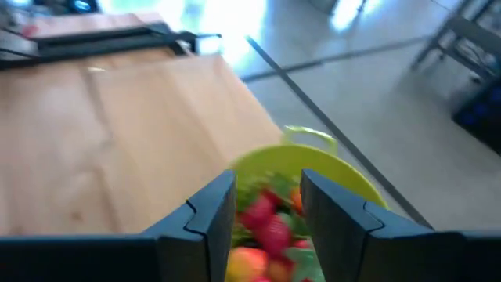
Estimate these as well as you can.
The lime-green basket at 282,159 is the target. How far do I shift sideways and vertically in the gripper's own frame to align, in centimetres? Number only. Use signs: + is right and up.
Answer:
2.1, -4.5
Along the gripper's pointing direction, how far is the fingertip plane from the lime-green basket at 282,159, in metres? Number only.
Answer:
0.120
